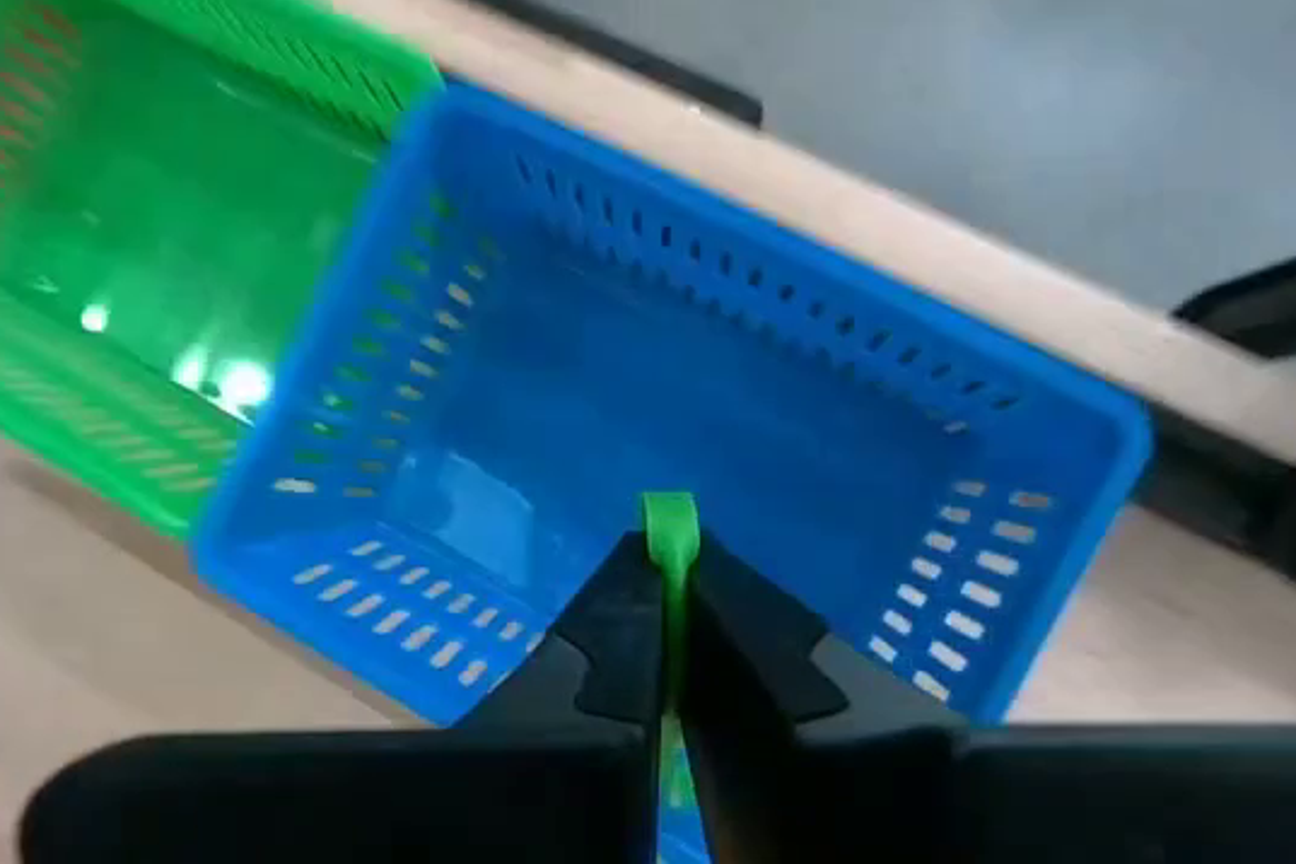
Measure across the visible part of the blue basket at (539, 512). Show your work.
Real size ≈ 15.0 cm
Edge pixels: (304, 328), (1024, 673)
Apparent size = √((1024 − 304)² + (673 − 328)²) = 798 px
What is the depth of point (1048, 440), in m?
0.15
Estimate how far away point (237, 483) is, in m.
0.16
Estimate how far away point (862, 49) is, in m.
1.05
